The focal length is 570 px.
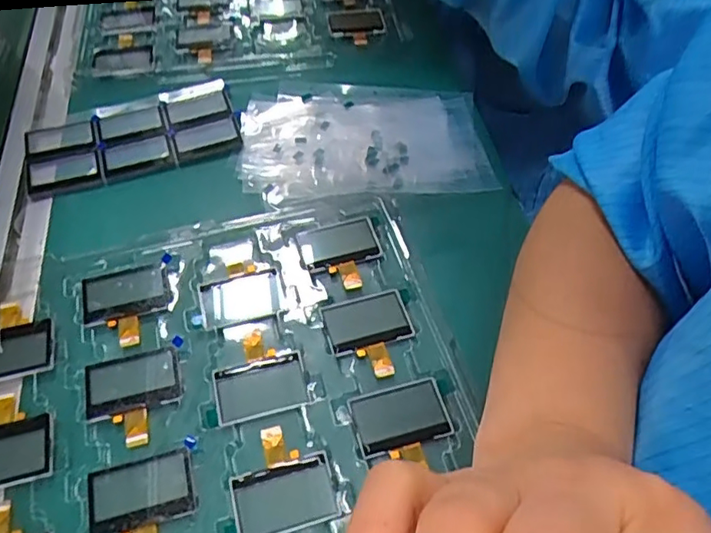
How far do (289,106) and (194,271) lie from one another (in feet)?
0.503

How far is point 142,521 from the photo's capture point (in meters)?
0.257

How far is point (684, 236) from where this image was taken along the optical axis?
9.26 inches

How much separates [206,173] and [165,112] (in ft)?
0.221

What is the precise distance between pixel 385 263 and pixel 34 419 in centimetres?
19.9

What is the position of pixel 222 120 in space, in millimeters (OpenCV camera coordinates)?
(-95, -104, 410)

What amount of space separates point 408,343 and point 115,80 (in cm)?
30.2

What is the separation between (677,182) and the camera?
0.724 ft

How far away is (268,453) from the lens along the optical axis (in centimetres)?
27.5

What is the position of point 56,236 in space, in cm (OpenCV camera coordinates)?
(-18.1, -1.8, 34.7)

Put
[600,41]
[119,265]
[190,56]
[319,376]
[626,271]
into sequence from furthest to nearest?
1. [190,56]
2. [600,41]
3. [119,265]
4. [319,376]
5. [626,271]

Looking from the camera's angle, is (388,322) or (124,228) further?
(124,228)

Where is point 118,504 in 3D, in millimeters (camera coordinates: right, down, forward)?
(-107, 108, 260)

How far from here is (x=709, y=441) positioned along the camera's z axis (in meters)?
0.194

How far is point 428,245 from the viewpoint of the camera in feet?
1.147

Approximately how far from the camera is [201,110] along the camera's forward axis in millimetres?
420

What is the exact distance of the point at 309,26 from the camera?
1.538ft

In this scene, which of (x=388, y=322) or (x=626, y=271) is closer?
(x=626, y=271)

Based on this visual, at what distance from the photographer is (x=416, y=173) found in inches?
14.92

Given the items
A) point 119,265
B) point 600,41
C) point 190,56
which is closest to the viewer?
point 119,265

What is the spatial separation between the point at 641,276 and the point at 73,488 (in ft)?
0.906

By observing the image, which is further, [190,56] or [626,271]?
[190,56]

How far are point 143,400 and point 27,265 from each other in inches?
4.69
